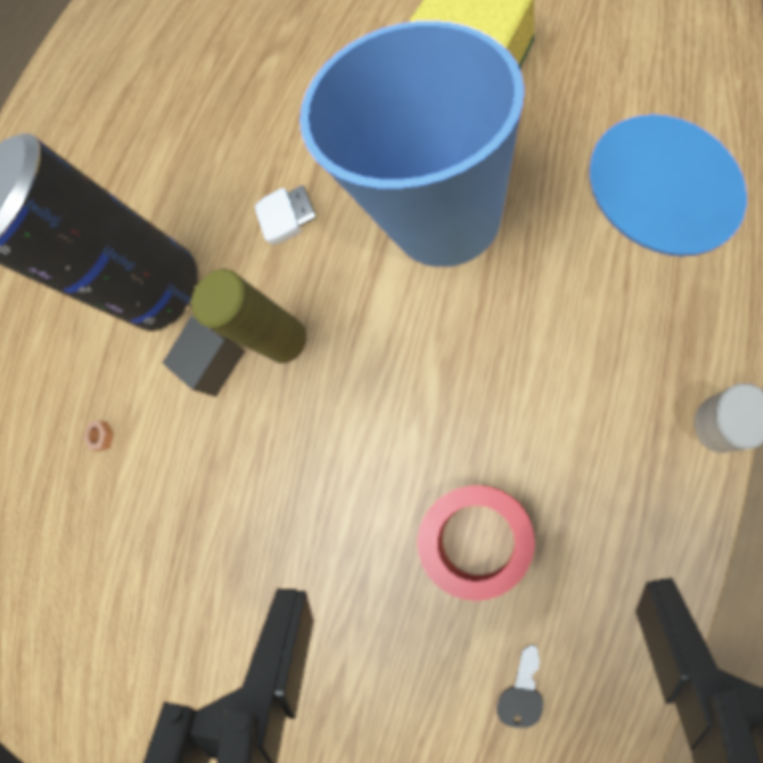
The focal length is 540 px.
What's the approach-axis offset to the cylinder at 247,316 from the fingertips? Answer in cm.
It's 10.5 centimeters.

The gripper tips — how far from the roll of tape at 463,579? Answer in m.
0.090 meters in a straight line.

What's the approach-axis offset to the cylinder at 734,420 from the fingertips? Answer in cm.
About 7.8 centimeters along the axis.

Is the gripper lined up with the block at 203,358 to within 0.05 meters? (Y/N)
N

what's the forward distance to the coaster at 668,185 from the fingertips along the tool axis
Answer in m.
0.175 meters.

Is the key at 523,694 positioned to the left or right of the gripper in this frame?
From what I can see, right.

